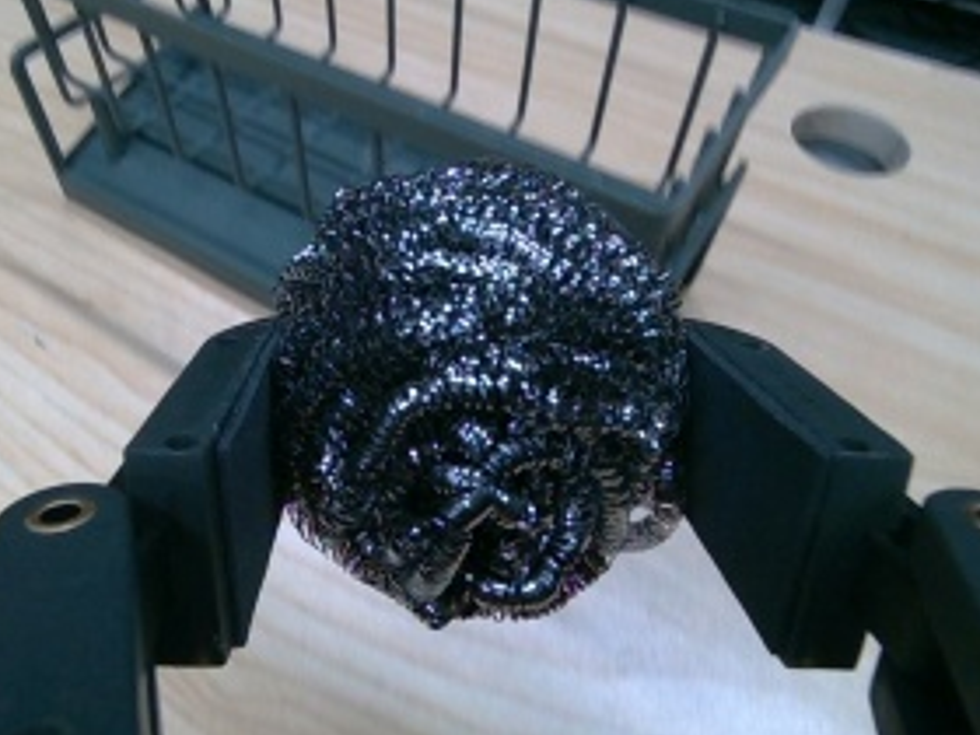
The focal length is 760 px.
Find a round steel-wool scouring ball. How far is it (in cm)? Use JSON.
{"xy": [484, 358], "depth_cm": 7.4}
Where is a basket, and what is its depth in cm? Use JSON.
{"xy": [257, 68], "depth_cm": 19.0}
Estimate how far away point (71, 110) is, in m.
0.34
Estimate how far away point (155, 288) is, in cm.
27.5
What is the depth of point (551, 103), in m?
0.35
